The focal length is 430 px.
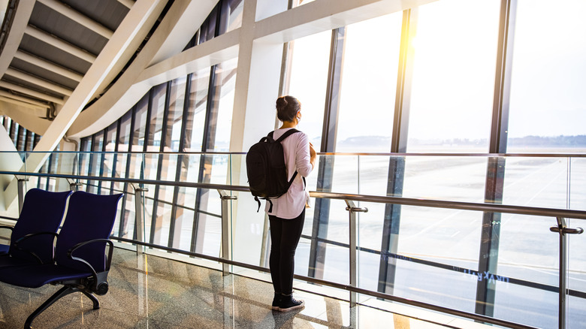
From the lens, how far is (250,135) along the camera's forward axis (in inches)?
306

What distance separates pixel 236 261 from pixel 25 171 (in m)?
4.98

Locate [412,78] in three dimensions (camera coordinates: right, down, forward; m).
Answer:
(1.65, -1.19, 5.97)

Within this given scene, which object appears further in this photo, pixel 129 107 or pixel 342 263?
pixel 129 107

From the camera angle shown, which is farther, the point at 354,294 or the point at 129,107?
the point at 129,107

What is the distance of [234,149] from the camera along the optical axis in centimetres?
781

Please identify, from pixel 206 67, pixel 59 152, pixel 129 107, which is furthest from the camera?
pixel 129 107

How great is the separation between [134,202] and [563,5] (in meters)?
5.30

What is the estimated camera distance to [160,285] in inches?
155

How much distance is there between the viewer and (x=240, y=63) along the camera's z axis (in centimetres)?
789

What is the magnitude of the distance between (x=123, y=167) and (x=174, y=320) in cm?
363

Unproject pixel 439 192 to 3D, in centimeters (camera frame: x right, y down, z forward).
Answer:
(147, 28, 435)

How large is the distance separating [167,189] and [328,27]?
137 inches

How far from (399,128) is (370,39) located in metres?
1.59

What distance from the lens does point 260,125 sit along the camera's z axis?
312 inches

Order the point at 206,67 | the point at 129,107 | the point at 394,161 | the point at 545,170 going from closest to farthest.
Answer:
the point at 545,170 < the point at 394,161 < the point at 206,67 < the point at 129,107

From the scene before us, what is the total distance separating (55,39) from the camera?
12.4 meters

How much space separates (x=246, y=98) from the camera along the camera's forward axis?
768cm

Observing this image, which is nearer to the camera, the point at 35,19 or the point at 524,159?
the point at 524,159

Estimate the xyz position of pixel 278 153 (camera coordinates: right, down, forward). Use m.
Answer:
(-0.10, -0.07, 2.97)

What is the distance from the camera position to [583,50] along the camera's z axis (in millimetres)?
4445

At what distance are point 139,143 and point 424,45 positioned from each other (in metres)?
10.3

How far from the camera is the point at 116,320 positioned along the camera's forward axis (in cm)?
301
